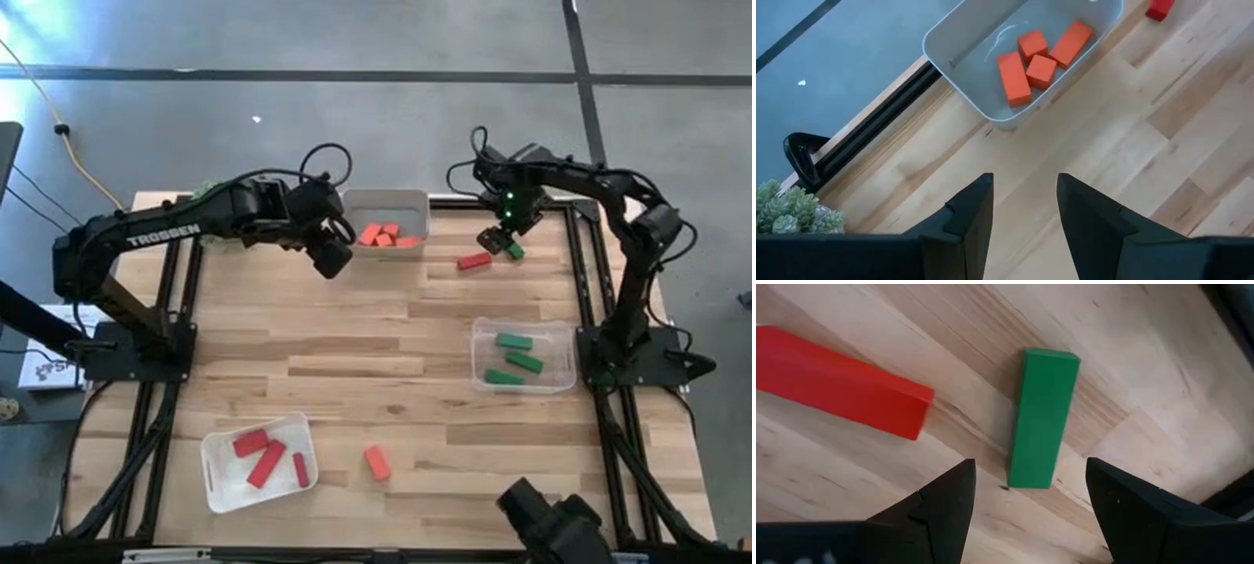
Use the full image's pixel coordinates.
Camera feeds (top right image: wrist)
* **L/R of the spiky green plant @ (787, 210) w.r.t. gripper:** left
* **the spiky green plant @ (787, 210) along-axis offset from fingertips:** 11cm
